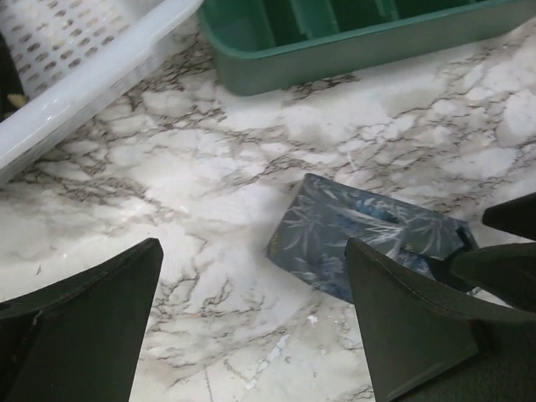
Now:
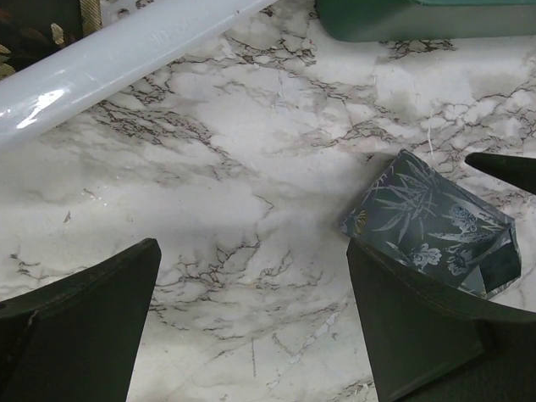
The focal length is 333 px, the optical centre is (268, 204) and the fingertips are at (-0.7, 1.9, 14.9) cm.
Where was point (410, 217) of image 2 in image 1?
[307, 232]
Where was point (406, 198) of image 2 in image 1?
[302, 215]
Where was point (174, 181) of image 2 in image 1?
[119, 231]
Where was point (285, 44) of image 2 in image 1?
[198, 109]
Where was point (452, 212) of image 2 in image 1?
[335, 220]
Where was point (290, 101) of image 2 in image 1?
[208, 152]
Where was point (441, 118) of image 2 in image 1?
[359, 140]
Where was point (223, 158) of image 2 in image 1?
[157, 207]
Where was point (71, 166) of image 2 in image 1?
[40, 230]
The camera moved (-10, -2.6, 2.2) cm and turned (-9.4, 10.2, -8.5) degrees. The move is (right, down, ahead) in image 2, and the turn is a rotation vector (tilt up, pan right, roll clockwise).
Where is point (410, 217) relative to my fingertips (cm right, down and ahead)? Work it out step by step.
Same point in image 1: (307, 232)
Lens distortion: small
Without the rotation = (307, 232) rotated by (9.4, -10.2, 8.5) degrees = (247, 178)
Shift in x = 247 - 410 = -163 px
Pixels from centre = 247 - 268 = -21 px
Depth = (focal length × move right - pixels from centre × move ahead) / shift = (333 × (-10) - (-21) × 2.2) / (-163) = (-3330 - (-46.2)) / (-163) = -3283.8 / (-163) = 20.1 cm
Right of the camera = (x - centre x) × depth / focal length = (410 - 268) × 20.1 / 333 = 8.6 cm
Down from the camera = (y - centre y) × depth / focal length = (217 - 204) × 20.1 / 333 = 0.8 cm
From the fingertips = (right, down, depth) - fingertips = (8.6, 0.8, 20.1) - (-0.7, 1.9, 14.9) = (9.3, -1.1, 5.2) cm
Between the fingers? no
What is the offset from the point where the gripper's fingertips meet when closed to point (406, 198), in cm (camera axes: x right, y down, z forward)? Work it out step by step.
Same point in image 1: (302, 215)
Lens distortion: small
Without the rotation = (302, 215) rotated by (9.4, -10.2, 8.5) degrees = (245, 161)
Shift in x = 245 - 406 = -161 px
Pixels from centre = 245 - 268 = -23 px
Depth = (focal length × move right - pixels from centre × move ahead) / shift = (333 × (-10) - (-23) × 2.2) / (-161) = (-3330 - (-50.6)) / (-161) = -3279.4 / (-161) = 20.4 cm
Right of the camera = (x - centre x) × depth / focal length = (406 - 268) × 20.4 / 333 = 8.5 cm
Down from the camera = (y - centre y) × depth / focal length = (198 - 204) × 20.4 / 333 = -0.4 cm
From the fingertips = (right, down, depth) - fingertips = (8.5, -0.4, 20.4) - (-0.7, 1.9, 14.9) = (9.2, -2.3, 5.5) cm
Between the fingers? no
